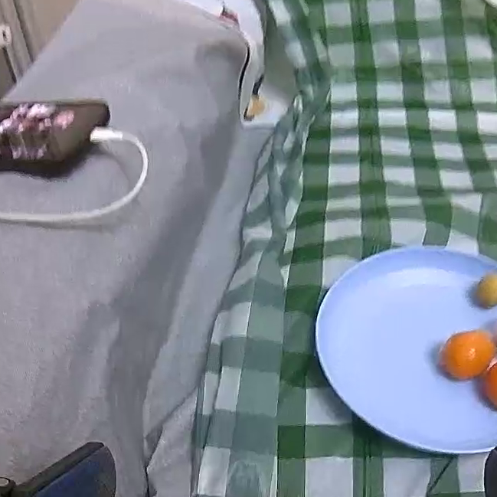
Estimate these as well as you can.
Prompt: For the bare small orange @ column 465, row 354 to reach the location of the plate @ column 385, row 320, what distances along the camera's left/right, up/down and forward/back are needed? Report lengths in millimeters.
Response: left: 54 mm / up: 25 mm / forward: 44 mm

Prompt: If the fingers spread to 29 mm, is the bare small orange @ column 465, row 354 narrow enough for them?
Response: no

